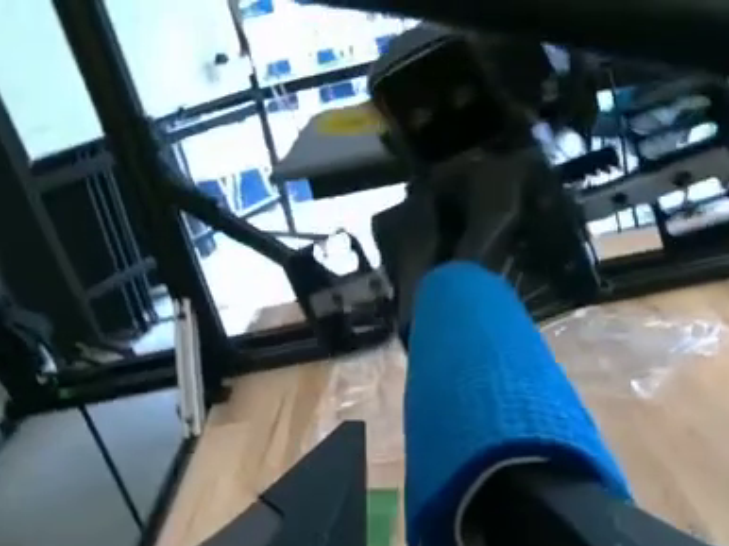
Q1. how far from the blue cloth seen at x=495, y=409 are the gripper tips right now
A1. 2.2 cm

